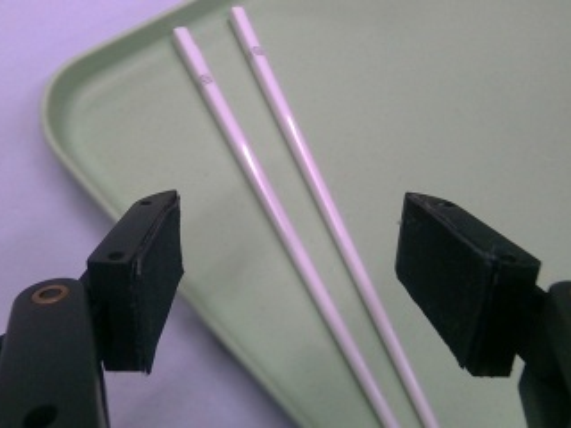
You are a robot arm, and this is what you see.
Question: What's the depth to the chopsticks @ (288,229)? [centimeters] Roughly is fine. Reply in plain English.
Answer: From the viewpoint of this photo, the chopsticks @ (288,229) is 17 centimeters away.

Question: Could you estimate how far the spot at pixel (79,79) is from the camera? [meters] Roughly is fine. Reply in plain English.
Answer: Along the camera's viewing axis, the spot at pixel (79,79) is 0.16 meters out.

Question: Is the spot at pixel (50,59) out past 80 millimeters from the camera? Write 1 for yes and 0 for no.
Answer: 1

